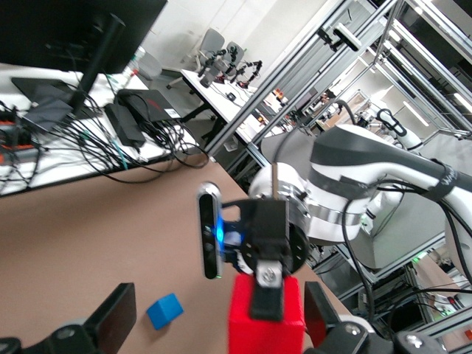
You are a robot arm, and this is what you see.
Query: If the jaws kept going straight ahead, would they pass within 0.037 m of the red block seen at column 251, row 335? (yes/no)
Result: no
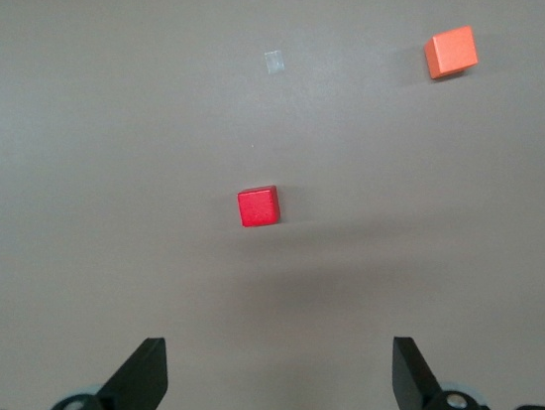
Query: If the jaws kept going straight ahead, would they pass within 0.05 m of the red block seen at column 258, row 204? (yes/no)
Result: no
